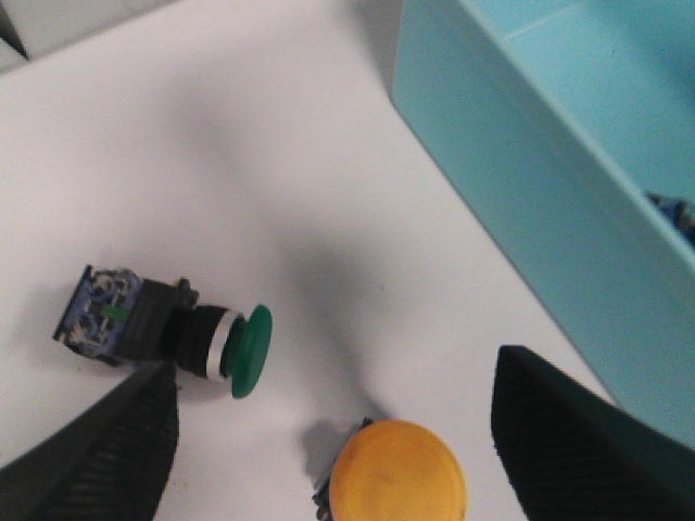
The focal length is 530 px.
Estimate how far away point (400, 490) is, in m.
0.147
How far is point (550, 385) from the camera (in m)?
0.089
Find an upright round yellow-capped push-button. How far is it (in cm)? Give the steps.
Location: (399, 473)
Edges: (330, 469), (462, 469)
Apparent span = 462 - 330 = 132 px
Physical span ≈ 3.8 cm
Distance from the camera = focal length × physical span / apparent span = 530 × 3.8 / 132 = 15.3 cm
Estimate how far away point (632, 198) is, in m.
0.166
